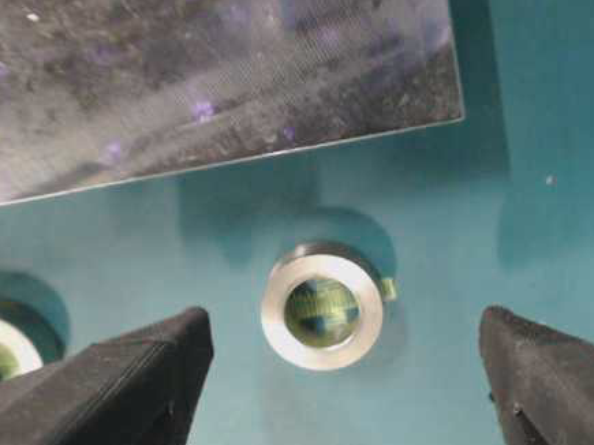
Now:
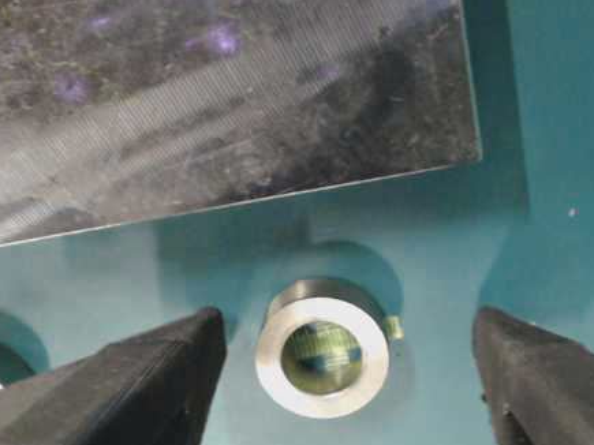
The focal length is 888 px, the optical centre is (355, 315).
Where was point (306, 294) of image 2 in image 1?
[307, 252]
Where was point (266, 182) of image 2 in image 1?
[273, 139]
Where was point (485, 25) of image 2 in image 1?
[468, 7]
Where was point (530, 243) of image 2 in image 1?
[512, 208]
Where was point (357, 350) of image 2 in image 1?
[354, 309]
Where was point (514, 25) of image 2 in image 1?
[493, 7]
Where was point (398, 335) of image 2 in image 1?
[392, 295]
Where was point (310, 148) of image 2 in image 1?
[311, 108]
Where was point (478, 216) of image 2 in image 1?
[464, 183]
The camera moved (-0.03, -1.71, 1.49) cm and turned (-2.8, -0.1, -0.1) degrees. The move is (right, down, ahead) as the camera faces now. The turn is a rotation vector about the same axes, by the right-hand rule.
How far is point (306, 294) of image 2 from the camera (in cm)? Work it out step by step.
Match in image 1: (307, 252)
Lens distortion: small
With the camera's turn undone = (307, 252) rotated by (2.8, 0.1, 0.1) degrees = (308, 208)
Disparity in y = 208 - 294 = -86 px
Pixels from centre = 208 - 315 = -107 px
Depth = (focal length * move down - pixels from centre * move ahead) / disparity = (888 * (-1.71) - (-107) * 1.49) / (-86) = (-1518.48 - (-159.43)) / (-86) = -1359.05 / (-86) = 15.8 cm
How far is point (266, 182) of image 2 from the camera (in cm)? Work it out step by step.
Match in image 1: (273, 139)
Lens distortion: small
With the camera's turn undone = (273, 139) rotated by (2.8, 0.1, 0.1) degrees = (274, 93)
Disparity in y = 93 - 182 = -89 px
Pixels from centre = 93 - 315 = -222 px
Depth = (focal length * move down - pixels from centre * move ahead) / disparity = (888 * (-1.71) - (-222) * 1.49) / (-89) = (-1518.48 - (-330.78)) / (-89) = -1187.7 / (-89) = 13.3 cm
